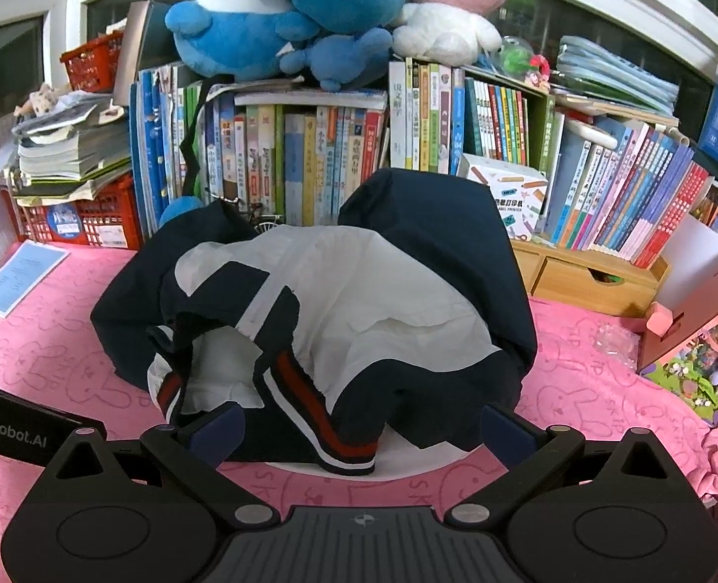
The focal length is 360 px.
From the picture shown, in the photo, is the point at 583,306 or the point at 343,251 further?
the point at 583,306

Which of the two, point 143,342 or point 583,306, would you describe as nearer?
point 143,342

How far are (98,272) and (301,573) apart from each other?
1.850ft

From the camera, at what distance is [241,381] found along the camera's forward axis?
286mm

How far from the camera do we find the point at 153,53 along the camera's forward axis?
354 millimetres

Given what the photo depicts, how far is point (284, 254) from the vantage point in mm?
257

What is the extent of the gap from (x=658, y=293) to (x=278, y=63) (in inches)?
25.44

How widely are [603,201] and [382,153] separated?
313 mm

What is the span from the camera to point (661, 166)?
1.240 ft

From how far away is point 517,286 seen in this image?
339 mm

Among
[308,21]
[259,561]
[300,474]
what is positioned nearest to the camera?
[259,561]

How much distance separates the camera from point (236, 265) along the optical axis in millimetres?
240

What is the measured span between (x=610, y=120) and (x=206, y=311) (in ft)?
1.77

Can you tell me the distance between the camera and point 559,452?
0.07 metres

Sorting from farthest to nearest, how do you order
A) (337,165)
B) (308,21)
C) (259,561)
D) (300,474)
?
(337,165)
(308,21)
(300,474)
(259,561)

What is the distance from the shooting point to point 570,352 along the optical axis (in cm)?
41.3

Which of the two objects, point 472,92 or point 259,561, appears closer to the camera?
point 259,561

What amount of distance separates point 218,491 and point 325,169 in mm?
457

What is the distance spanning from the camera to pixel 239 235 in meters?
0.41

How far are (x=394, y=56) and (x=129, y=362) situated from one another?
471 mm

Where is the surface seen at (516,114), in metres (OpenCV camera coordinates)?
(0.206, -0.239, 0.419)

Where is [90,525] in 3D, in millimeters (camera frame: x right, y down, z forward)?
(-45, 37, 39)

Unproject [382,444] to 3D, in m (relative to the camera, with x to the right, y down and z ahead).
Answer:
(0.018, 0.117, 0.265)
